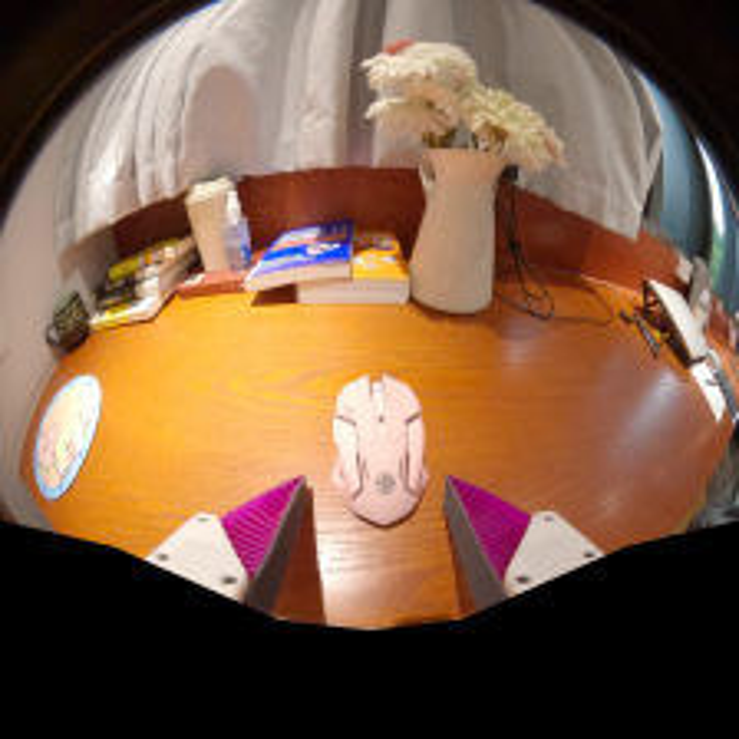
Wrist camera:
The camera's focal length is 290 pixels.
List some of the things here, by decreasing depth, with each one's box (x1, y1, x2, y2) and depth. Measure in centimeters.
- red book: [178, 271, 247, 297]; 40.1 cm
- orange book: [297, 231, 409, 304]; 38.2 cm
- blue book: [244, 221, 353, 290]; 37.5 cm
- clear pump bottle: [224, 191, 251, 271]; 36.5 cm
- white paper cup: [185, 178, 234, 271]; 33.3 cm
- white ceramic vase: [409, 148, 511, 313]; 32.6 cm
- pink computer mouse: [333, 373, 429, 525]; 19.2 cm

